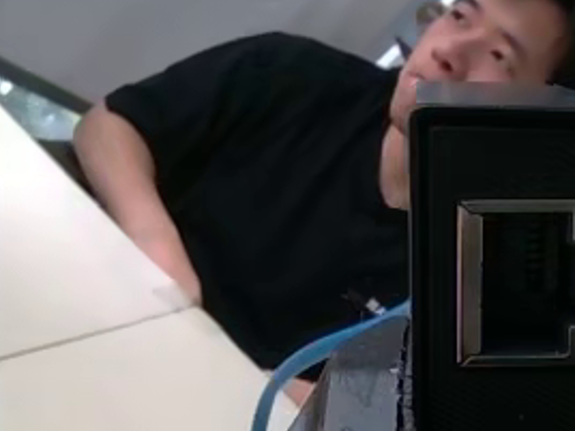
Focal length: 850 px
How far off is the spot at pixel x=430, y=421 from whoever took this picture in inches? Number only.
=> 2.9
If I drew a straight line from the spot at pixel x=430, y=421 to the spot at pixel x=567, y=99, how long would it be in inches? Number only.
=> 1.3
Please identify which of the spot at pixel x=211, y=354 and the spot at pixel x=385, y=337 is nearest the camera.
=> spot at pixel x=385, y=337
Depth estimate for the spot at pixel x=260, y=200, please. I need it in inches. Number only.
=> 38.0
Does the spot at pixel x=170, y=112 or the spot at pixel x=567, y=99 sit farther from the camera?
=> spot at pixel x=170, y=112
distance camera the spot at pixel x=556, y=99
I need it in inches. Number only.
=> 3.2
